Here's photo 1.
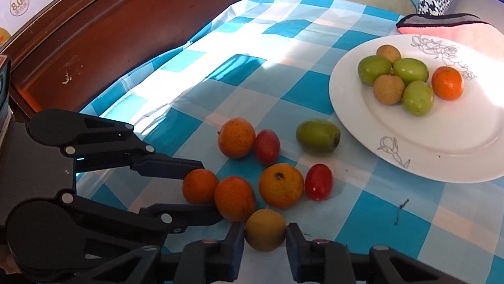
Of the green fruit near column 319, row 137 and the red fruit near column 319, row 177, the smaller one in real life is the red fruit.
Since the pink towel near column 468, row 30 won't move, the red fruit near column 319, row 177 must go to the right in the image to meet it.
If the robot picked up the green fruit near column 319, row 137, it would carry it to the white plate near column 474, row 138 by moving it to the right in the frame.
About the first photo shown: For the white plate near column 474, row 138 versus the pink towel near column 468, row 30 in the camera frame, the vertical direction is down.
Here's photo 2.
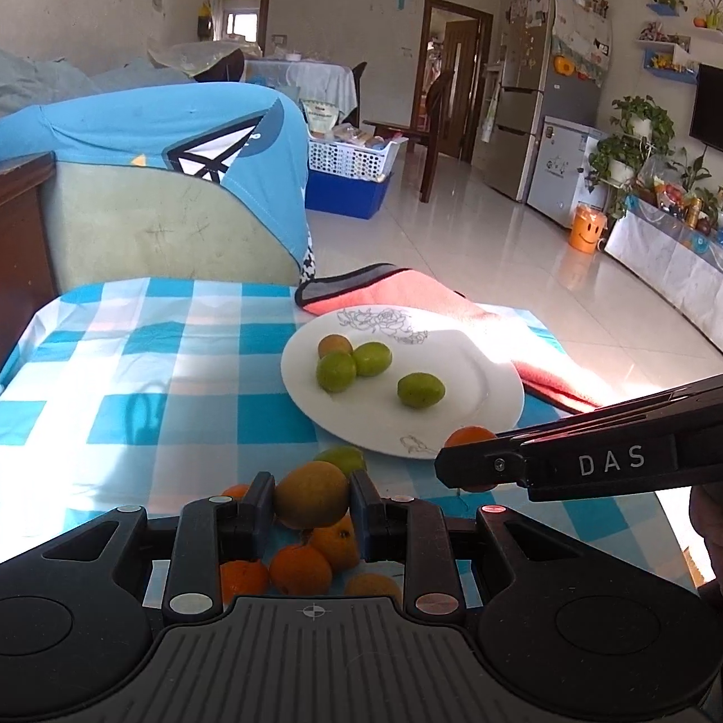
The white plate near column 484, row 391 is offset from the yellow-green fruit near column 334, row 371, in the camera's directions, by 13 centimetres right, 2 centimetres down and 2 centimetres forward.
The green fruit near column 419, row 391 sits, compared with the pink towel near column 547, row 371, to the left in the photo.
